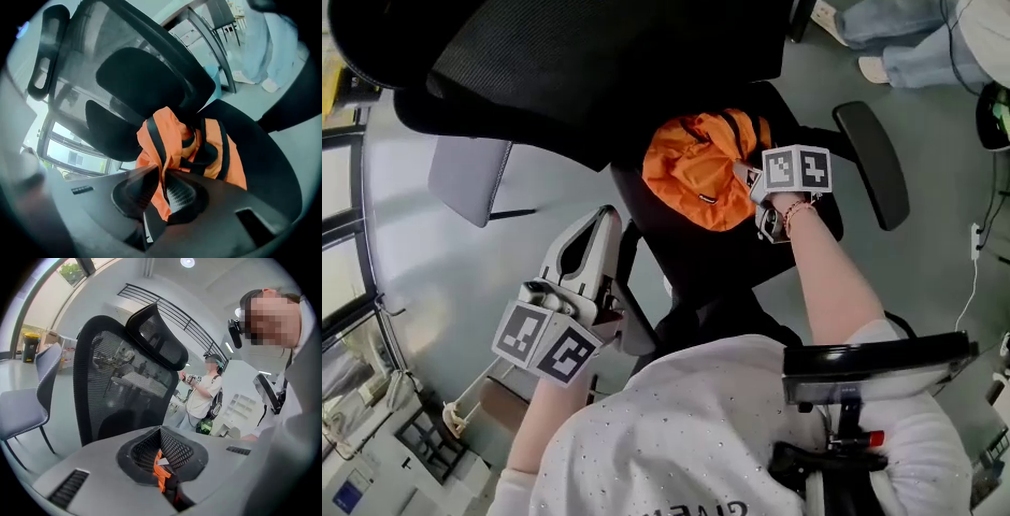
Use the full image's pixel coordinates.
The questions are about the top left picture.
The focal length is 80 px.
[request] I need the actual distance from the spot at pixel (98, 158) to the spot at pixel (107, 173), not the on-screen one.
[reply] around 0.80 m
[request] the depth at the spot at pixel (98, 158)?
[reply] around 2.21 m
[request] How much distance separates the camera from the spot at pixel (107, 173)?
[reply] around 2.47 m
